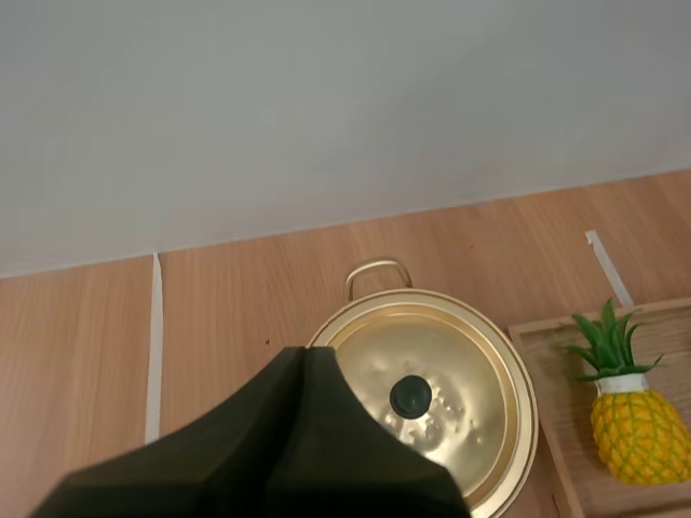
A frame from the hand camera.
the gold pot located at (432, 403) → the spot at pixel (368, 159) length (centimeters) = 21
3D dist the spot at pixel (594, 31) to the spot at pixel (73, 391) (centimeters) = 52
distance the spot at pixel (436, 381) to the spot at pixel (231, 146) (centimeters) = 24
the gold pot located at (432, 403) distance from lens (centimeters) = 29
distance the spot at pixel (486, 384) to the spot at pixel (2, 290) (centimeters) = 48
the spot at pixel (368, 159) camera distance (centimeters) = 38
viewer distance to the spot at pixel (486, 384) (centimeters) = 30
